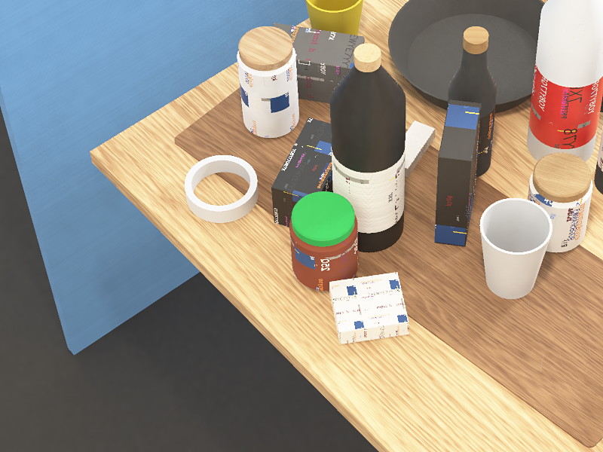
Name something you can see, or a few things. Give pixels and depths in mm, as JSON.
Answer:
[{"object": "block", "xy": [417, 144], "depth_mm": 2064}]

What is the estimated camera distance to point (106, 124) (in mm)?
2459

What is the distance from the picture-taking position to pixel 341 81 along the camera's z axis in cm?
181.4

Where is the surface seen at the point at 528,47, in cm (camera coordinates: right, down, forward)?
(31.4, -24.8, 218.8)

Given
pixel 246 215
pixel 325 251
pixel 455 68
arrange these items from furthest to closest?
pixel 455 68 → pixel 246 215 → pixel 325 251

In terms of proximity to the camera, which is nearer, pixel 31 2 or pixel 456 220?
pixel 456 220

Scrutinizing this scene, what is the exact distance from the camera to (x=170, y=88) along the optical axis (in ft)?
8.229

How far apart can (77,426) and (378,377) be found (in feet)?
3.190

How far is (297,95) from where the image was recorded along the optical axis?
207.8 centimetres

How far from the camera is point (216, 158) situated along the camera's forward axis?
205.5 centimetres

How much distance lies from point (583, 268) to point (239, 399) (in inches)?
36.54

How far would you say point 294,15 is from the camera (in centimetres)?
260.4

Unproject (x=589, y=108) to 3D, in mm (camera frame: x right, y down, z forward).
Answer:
(358, -147, 1972)

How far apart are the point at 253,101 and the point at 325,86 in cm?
11.7

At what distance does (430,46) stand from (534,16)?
0.149 meters

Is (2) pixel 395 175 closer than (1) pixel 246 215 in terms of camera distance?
Yes

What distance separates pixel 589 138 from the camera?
202.5 cm

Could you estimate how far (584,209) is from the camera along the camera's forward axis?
6.278 feet
